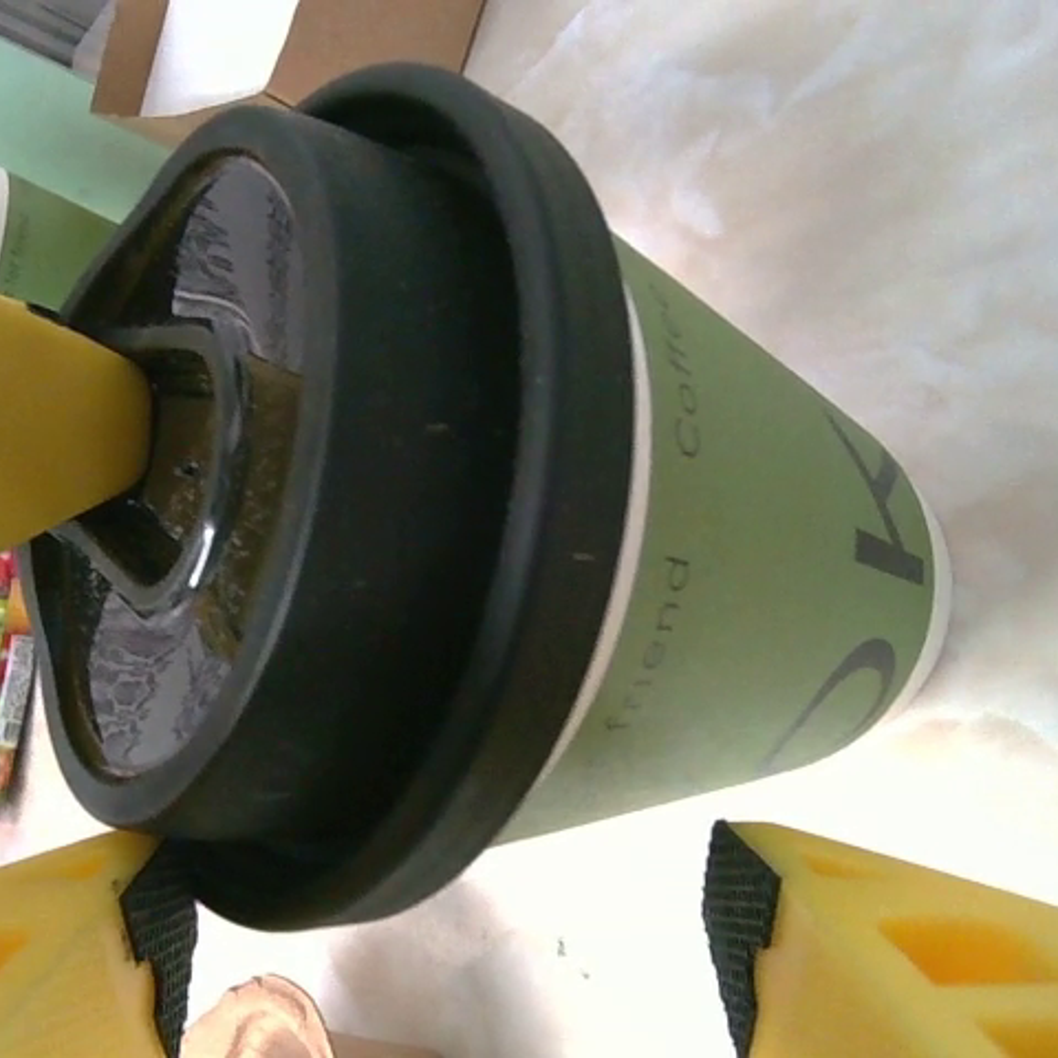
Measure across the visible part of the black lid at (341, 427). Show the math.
True size ≈ 8.0 cm
Opposite edges: (271, 925), (393, 68)
Size in the image = √((393 − 271)² + (925 − 68)²) = 866 px
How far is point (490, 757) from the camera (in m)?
0.062
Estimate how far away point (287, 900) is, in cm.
7.4
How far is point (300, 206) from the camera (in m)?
0.068
